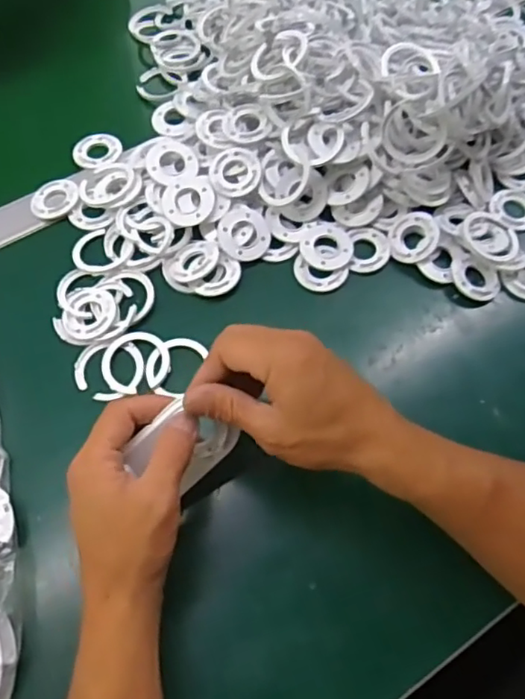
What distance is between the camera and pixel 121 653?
31.7 cm

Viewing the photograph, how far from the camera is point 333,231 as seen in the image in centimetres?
49.4

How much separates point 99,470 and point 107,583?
6.1 cm

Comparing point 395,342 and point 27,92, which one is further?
point 27,92

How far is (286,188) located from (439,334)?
0.572 ft

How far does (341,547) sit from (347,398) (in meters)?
0.123

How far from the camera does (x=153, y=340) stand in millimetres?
452

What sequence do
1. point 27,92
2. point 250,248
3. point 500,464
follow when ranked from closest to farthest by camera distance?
point 500,464
point 250,248
point 27,92

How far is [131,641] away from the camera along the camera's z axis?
12.64 inches

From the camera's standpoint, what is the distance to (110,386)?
1.445 ft

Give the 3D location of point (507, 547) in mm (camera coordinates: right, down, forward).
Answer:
(143, 115, 340)

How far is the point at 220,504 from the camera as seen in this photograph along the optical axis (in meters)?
0.467

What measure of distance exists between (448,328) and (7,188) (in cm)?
57.0

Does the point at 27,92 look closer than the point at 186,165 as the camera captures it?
No

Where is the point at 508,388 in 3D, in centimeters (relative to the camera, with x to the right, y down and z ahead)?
(18.8, 3.0, 44.4)

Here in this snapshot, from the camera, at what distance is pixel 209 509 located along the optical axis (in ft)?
1.523

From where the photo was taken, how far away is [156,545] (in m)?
0.324

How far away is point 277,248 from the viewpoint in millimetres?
495

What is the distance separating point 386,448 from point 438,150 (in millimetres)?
267

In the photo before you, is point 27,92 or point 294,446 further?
point 27,92

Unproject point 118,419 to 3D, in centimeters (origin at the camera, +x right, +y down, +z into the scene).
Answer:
(-8.5, 4.2, 34.8)

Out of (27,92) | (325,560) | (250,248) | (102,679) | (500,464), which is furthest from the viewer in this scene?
(27,92)

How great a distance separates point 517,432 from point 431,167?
23.2cm
